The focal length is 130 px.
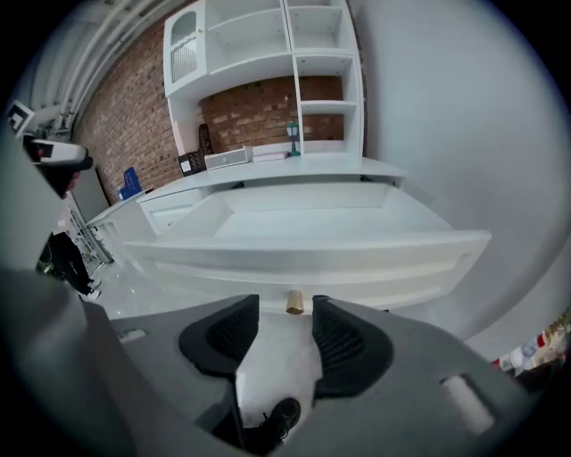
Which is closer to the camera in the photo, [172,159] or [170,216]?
[170,216]

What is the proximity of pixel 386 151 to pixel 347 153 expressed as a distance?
0.725 ft

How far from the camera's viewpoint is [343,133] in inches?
29.44

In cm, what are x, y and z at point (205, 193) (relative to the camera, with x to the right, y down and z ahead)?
(-25.5, -11.4, 38.1)

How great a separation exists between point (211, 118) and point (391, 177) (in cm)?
115.4

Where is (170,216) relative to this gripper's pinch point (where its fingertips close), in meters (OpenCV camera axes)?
(-0.432, -0.101, 0.311)

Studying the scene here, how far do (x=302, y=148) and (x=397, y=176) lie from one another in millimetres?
442

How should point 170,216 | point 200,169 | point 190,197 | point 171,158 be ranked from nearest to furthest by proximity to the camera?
point 190,197, point 170,216, point 200,169, point 171,158

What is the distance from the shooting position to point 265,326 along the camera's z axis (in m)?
0.663

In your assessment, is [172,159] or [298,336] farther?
[172,159]

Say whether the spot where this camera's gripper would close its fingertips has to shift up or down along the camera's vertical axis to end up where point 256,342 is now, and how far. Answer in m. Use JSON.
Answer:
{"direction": "down", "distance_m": 0.556}

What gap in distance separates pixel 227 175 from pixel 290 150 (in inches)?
21.70

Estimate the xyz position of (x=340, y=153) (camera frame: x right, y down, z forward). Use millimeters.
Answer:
(316, -448, 700)

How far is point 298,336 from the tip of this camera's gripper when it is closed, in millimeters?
721

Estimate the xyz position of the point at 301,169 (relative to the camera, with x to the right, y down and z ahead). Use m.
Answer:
(0.037, -0.152, 0.323)

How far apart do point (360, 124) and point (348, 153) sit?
0.634ft

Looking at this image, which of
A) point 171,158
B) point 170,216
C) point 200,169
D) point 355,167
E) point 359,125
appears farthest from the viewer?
point 171,158

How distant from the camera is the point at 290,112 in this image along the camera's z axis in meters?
0.716

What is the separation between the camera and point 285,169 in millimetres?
344

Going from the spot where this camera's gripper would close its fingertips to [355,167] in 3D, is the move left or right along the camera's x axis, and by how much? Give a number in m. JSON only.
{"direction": "right", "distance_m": 0.188}

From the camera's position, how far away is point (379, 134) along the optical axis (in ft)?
1.942

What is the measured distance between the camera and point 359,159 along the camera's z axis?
18.71 inches

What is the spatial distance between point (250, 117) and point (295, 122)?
1.024 ft

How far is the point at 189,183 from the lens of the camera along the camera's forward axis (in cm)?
40.3

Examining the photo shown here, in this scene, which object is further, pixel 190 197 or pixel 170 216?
pixel 170 216

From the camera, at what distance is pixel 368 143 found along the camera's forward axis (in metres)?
0.736

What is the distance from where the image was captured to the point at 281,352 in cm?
54.0
